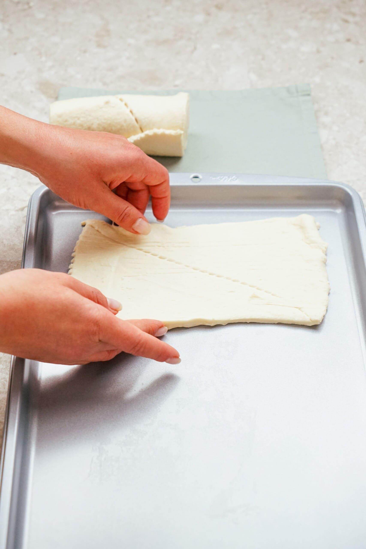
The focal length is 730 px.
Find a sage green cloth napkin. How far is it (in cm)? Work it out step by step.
Location: (244, 130)
Opposite edges: (60, 97), (319, 141)
Span in pixels = sqrt((319 - 60)**2 + (141 - 97)**2) = 263 px
True span ~ 25.2 cm
Depth = focal length * true span / span in pixels = 730 * 25.2 / 263 = 69.9 cm
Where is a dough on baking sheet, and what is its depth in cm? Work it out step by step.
Location: (209, 271)
Opposite edges: (71, 267), (326, 275)
Span in pixels = sqrt((326 - 71)**2 + (275 - 267)**2) = 255 px
True span ~ 21.1 cm
Depth = focal length * true span / span in pixels = 730 * 21.1 / 255 = 60.4 cm
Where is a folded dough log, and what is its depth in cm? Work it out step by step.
Location: (130, 119)
Opposite edges: (50, 108), (187, 127)
Span in pixels = sqrt((187 - 50)**2 + (127 - 108)**2) = 138 px
True span ~ 12.4 cm
Depth = focal length * true span / span in pixels = 730 * 12.4 / 138 = 65.6 cm
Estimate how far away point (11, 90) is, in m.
0.734
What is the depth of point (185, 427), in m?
0.552
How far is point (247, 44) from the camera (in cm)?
77.6
